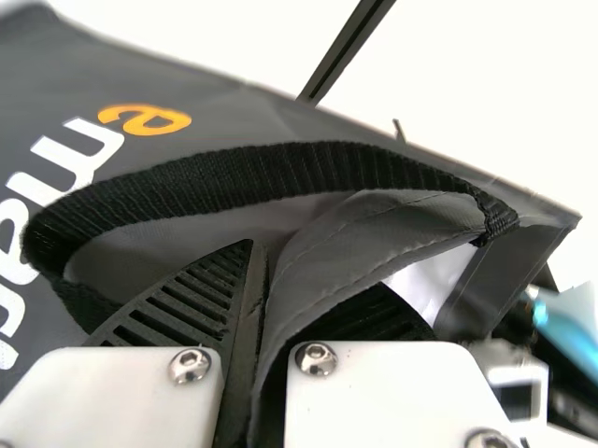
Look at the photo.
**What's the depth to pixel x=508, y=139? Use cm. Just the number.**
75.5

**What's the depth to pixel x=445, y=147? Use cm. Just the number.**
65.0

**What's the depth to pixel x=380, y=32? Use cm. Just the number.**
42.5

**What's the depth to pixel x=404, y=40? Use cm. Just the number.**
44.9

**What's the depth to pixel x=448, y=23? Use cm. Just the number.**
44.2

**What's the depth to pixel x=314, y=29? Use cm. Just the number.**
39.6

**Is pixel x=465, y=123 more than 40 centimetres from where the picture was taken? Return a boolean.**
True

